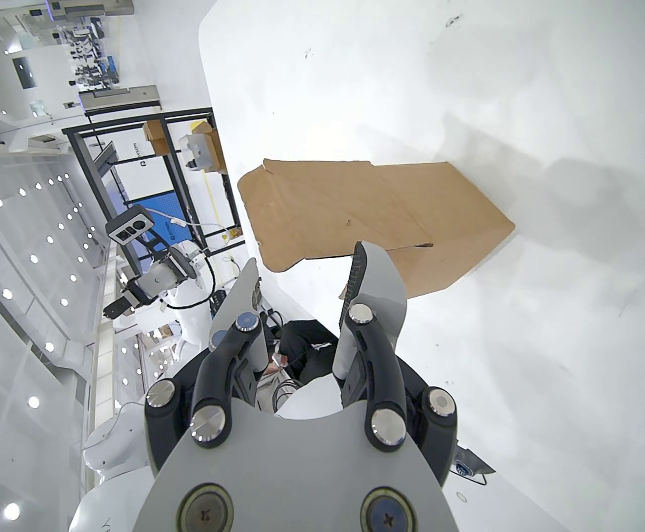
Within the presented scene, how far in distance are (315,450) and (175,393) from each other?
0.044 meters

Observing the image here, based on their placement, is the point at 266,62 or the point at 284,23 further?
the point at 266,62

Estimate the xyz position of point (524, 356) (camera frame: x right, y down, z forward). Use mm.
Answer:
(191, 92, 204)

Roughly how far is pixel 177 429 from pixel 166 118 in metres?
1.436

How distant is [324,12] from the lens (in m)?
0.239

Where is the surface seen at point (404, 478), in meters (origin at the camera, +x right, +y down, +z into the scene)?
(0.020, 0.048, 0.048)

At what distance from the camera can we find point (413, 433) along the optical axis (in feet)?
0.210

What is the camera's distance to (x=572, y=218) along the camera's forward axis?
5.71 inches

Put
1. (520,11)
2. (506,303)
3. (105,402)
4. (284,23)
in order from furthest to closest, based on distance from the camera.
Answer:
1. (105,402)
2. (284,23)
3. (506,303)
4. (520,11)

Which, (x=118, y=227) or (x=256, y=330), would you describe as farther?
(x=118, y=227)

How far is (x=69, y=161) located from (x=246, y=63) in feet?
19.030

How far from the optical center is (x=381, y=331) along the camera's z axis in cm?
8.1

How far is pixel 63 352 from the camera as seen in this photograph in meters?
3.626

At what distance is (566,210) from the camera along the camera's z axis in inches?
5.78

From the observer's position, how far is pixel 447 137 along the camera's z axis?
0.634 feet

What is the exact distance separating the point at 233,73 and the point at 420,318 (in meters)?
0.529

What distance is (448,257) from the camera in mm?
167

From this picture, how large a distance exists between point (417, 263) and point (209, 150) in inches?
56.33

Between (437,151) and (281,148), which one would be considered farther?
(281,148)

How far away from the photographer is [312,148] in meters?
0.346

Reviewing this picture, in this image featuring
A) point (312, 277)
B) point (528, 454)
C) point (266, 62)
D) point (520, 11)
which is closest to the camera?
point (520, 11)

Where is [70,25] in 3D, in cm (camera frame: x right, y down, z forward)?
(-335.5, -318.5, 287.8)

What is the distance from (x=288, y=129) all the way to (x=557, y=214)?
34.6 cm
